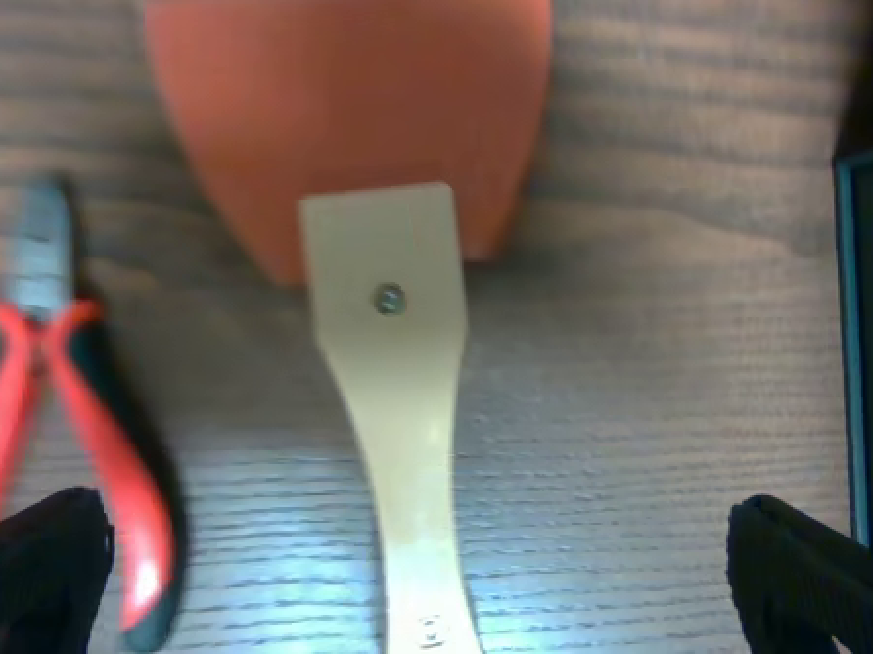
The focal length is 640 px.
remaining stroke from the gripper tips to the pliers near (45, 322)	0.056 m
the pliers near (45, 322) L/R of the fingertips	Left
